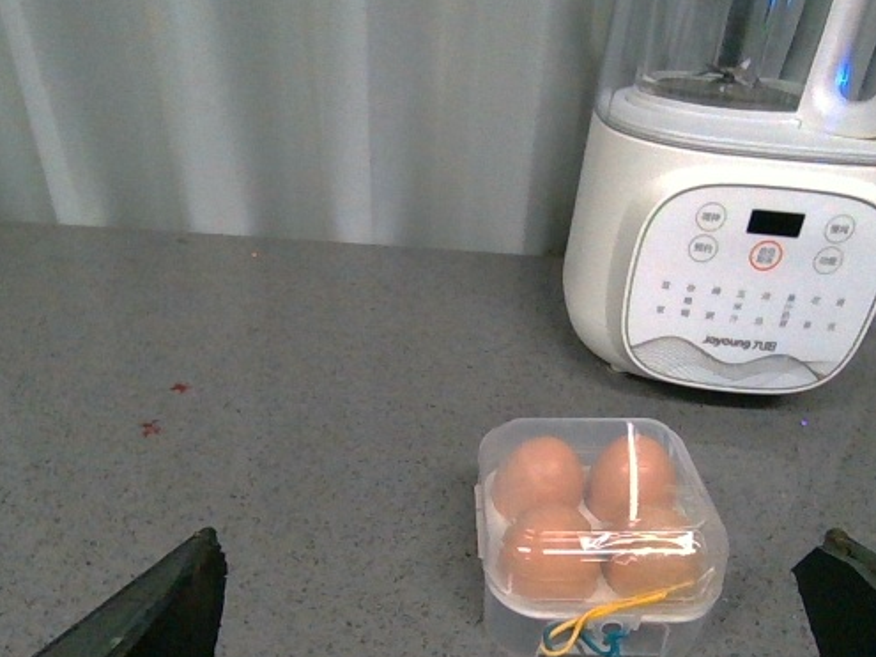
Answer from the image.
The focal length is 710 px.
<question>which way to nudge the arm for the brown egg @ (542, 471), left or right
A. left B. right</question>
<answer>B</answer>
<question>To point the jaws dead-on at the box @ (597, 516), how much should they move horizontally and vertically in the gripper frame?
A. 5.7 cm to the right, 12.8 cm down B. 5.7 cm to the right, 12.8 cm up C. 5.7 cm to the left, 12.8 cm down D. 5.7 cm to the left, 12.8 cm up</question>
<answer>A</answer>
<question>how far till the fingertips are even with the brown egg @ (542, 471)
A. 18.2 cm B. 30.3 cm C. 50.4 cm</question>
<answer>A</answer>
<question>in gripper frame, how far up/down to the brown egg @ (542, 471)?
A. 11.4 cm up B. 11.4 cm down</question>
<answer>B</answer>
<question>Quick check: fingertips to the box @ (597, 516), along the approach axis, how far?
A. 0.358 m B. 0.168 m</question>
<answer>B</answer>
